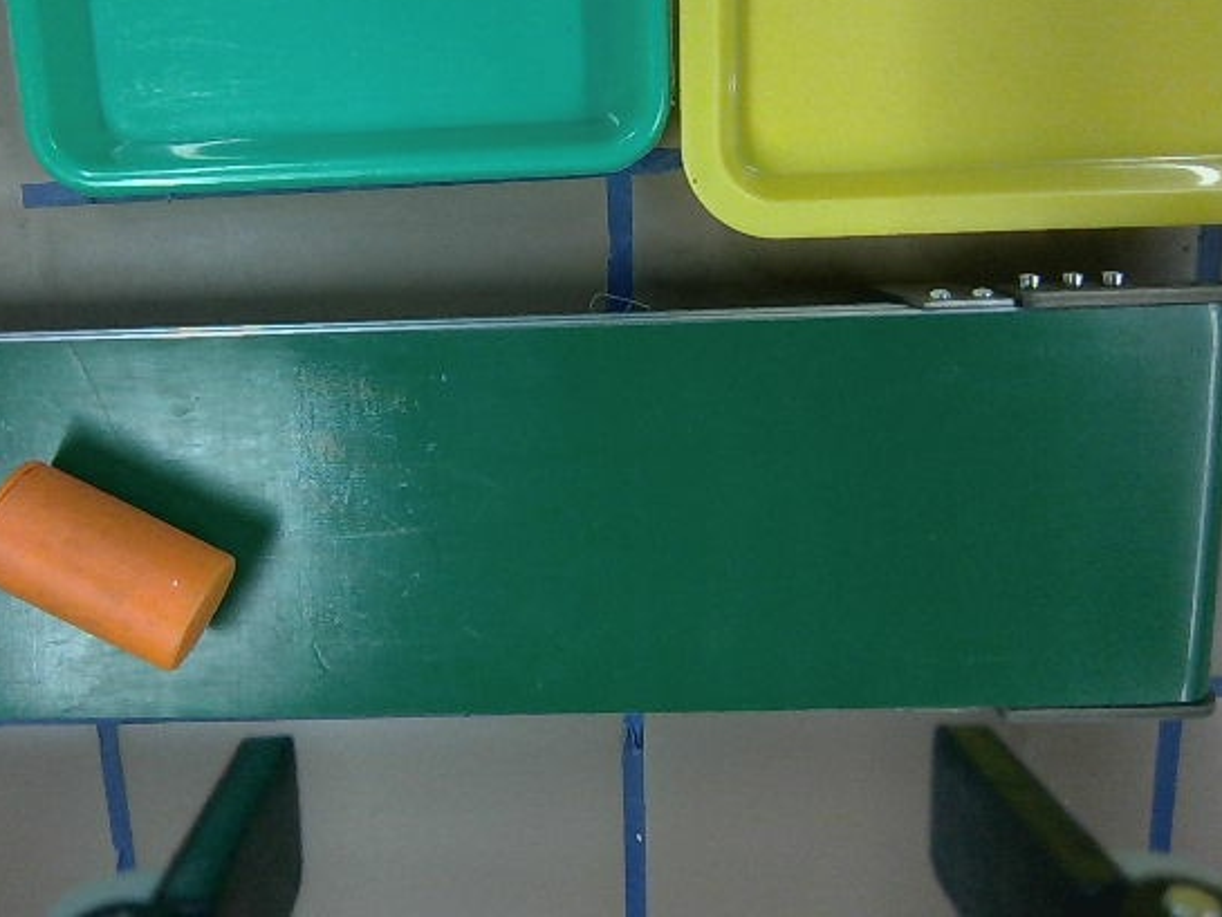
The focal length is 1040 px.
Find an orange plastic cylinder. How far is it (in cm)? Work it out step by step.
Location: (57, 541)
Edge pixels: (68, 622), (126, 506)
Size in the image = √((126 - 68)² + (622 - 506)²) = 130 px
Physical size ≈ 4.5 cm
Depth = focal length × physical size / size in the image = 1040 × 4.5 / 130 = 36.0 cm
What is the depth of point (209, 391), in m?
0.38
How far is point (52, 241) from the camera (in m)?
0.44
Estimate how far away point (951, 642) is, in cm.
38.5
